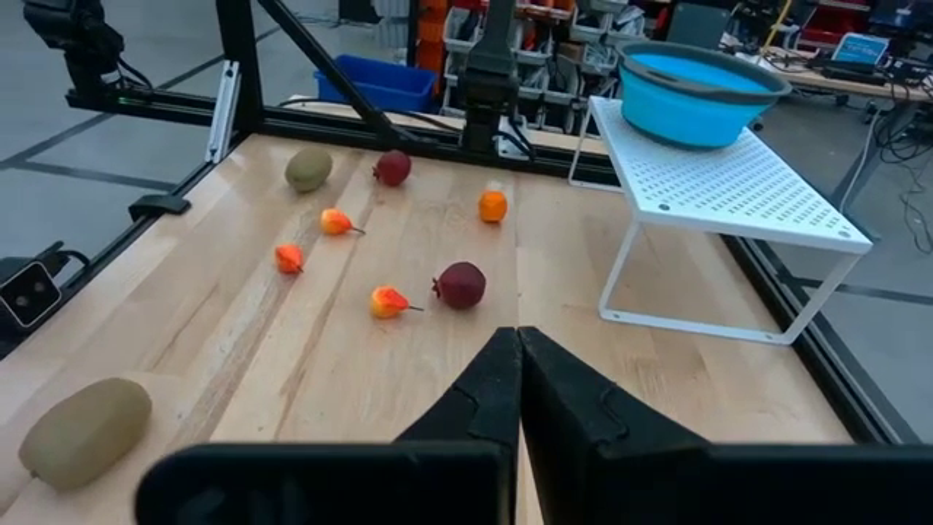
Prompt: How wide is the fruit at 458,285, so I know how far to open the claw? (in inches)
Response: 2 inches

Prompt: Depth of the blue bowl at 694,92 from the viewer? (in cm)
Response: 47 centimeters

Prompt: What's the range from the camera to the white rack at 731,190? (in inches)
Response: 19 inches

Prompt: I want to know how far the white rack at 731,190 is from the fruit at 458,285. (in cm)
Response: 29 centimeters

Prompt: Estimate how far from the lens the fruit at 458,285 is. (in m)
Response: 0.46 meters

